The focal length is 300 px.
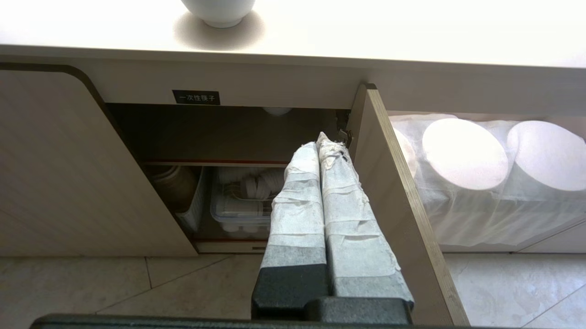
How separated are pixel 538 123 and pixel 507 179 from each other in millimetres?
261

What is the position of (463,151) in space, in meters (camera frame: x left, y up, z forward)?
(-0.479, 0.042, 0.834)

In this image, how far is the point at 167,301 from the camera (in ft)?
3.328

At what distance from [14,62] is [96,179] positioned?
28.3 centimetres

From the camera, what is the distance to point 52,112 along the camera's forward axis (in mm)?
425

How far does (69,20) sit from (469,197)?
90.4cm

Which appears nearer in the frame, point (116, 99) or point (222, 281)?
point (116, 99)

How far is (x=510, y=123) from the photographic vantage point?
912 millimetres

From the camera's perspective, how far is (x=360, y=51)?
1.238ft

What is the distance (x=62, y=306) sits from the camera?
977mm

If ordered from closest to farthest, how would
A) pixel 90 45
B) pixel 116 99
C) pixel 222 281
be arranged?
pixel 90 45, pixel 116 99, pixel 222 281

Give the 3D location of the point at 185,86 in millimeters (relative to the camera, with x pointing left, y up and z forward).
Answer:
(155, 112, 413)

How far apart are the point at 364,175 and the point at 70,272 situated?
3.782 feet

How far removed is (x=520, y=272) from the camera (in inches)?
46.04

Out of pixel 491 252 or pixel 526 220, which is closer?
pixel 526 220

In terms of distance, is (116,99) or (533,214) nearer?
(116,99)

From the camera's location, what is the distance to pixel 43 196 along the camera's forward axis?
65.2cm

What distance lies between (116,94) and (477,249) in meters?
1.261

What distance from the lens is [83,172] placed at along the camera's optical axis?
0.568 meters

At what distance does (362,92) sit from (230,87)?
185mm

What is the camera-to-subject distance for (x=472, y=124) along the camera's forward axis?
89.7 centimetres

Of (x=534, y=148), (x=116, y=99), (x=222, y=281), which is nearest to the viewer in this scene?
(x=116, y=99)

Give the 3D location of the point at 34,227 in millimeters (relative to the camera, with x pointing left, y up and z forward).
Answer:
(720, -169, 800)
